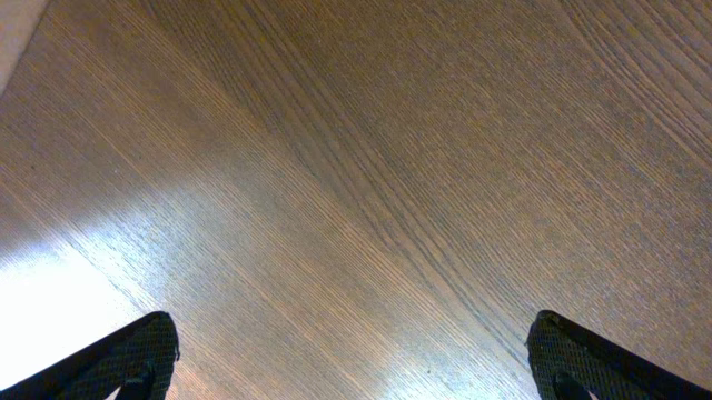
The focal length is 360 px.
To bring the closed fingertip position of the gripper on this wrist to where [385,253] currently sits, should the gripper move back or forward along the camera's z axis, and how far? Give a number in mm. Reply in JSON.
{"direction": "forward", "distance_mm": 157}

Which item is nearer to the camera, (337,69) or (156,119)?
(337,69)

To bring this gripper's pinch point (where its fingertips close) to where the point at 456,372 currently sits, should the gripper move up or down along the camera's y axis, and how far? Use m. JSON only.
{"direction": "down", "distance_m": 0.092}

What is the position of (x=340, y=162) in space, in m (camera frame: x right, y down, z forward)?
(-0.012, -0.026, 0.244)

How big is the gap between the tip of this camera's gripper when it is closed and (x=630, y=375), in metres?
0.06

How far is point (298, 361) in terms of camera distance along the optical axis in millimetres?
287

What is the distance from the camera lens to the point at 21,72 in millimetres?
274

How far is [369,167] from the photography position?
0.24 m

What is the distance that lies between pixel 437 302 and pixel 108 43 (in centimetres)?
29.8

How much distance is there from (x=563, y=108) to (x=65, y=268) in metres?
0.40

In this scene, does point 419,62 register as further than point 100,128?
No

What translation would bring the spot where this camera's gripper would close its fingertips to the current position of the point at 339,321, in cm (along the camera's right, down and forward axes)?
(-1.3, 5.7, 17.6)

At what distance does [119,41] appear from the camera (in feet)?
0.83

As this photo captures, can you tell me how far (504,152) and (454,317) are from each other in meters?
0.12

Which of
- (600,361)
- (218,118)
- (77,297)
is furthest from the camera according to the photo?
(77,297)

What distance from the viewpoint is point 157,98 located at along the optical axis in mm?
258

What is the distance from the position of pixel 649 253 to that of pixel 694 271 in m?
0.03

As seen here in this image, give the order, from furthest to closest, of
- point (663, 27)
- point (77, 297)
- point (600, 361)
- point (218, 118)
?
1. point (77, 297)
2. point (218, 118)
3. point (663, 27)
4. point (600, 361)

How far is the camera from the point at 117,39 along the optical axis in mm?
253

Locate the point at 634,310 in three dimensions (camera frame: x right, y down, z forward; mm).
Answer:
(178, 70, 230)

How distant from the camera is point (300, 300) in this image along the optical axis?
274 millimetres

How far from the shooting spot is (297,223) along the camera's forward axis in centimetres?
26.0

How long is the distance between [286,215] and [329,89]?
0.303ft

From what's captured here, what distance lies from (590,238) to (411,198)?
11.4cm

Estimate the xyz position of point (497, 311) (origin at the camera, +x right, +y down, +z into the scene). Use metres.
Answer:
(0.096, 0.076, 0.247)

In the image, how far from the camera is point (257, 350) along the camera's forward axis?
0.957 feet
